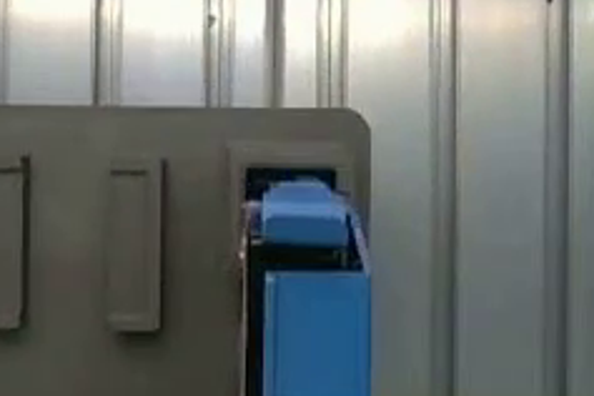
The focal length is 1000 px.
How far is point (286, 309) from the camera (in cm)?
19.2
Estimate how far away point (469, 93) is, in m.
0.354
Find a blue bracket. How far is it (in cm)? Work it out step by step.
Pixel: (319, 286)
Endpoints: (264, 297), (369, 294)
Span in the image = √((369 − 264)² + (297 − 294)²) = 105 px
Actual span ≈ 2.0 cm
Depth = focal length × actual span / span in the image = 1000 × 2.0 / 105 = 19.0 cm
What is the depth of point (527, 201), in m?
0.352
